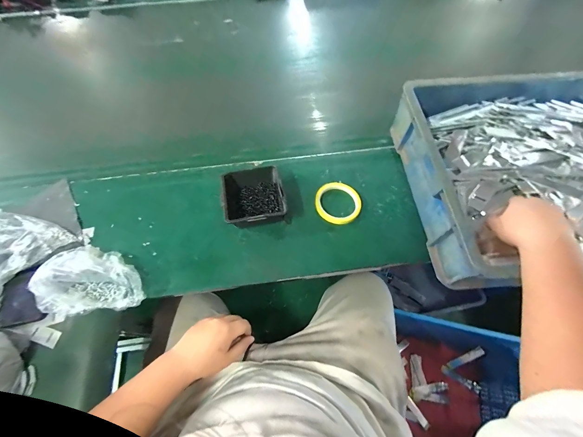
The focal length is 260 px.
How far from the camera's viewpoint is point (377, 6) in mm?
1115

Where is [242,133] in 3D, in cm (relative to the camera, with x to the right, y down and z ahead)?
(-12.6, -22.0, 68.6)

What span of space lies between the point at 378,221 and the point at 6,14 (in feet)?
4.845

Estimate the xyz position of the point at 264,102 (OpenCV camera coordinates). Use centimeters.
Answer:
(-7.0, -29.9, 68.2)

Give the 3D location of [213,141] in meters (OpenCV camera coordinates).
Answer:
(-0.194, -0.192, 0.660)

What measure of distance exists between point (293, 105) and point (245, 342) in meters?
0.589

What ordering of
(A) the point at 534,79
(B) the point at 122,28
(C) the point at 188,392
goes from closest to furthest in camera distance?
(C) the point at 188,392
(A) the point at 534,79
(B) the point at 122,28

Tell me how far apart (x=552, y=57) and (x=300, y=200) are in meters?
1.614

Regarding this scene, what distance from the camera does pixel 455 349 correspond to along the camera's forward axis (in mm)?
996

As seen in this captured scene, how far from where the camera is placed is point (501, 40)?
112.4 cm

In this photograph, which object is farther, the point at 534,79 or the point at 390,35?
the point at 390,35

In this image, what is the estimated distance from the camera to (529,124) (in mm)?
550

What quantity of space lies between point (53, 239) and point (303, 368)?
55.7 cm

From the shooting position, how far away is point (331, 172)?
1.986 ft

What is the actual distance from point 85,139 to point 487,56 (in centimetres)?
203.9

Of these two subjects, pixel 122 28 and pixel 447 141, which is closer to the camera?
pixel 447 141

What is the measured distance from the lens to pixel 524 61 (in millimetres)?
1350

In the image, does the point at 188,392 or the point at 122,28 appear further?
the point at 122,28

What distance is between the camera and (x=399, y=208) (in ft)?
1.876

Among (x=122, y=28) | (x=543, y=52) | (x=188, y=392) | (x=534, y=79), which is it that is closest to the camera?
(x=188, y=392)

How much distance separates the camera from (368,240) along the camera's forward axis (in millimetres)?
550

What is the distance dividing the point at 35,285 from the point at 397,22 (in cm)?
149.5

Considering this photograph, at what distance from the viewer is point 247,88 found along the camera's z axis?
0.646 meters
